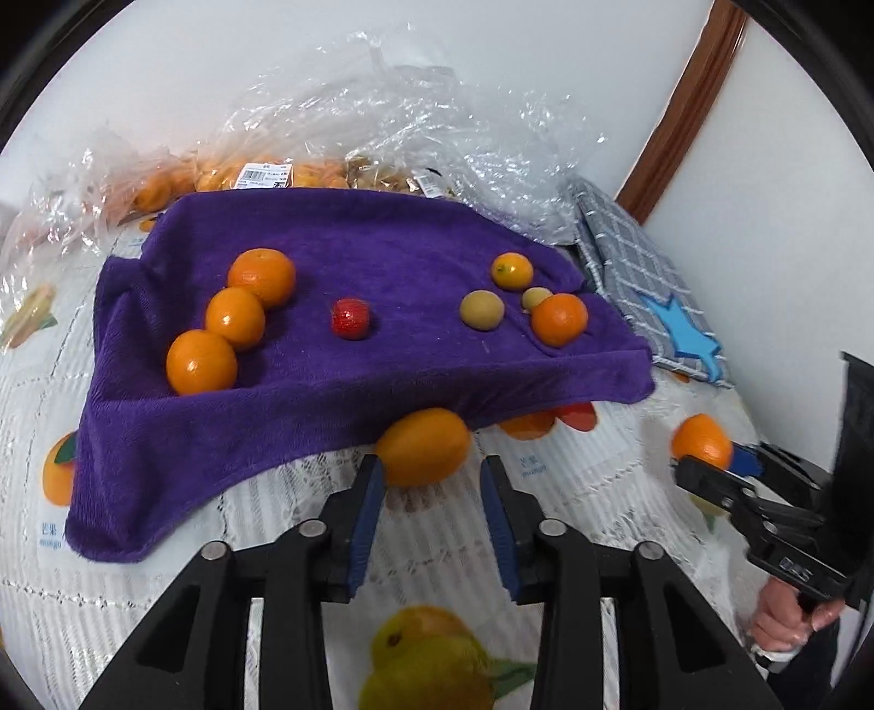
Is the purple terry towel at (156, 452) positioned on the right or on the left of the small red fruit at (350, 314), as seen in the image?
Left.

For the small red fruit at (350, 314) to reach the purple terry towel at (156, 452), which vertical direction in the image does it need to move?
Down.

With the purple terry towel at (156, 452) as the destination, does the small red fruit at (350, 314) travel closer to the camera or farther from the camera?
Closer.

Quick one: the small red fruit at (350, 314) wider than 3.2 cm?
No.

